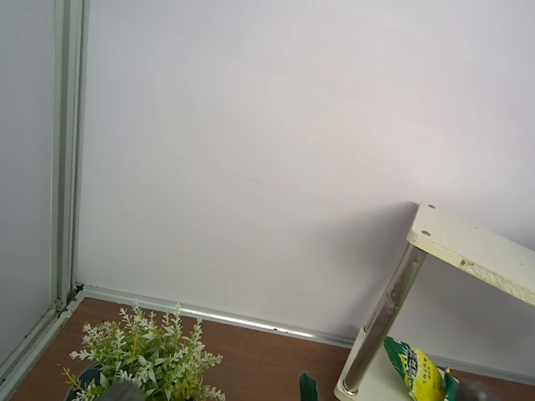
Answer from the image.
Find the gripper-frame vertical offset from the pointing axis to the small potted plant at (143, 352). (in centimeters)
19.9 cm down
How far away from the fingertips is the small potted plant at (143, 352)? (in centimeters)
31.0 cm
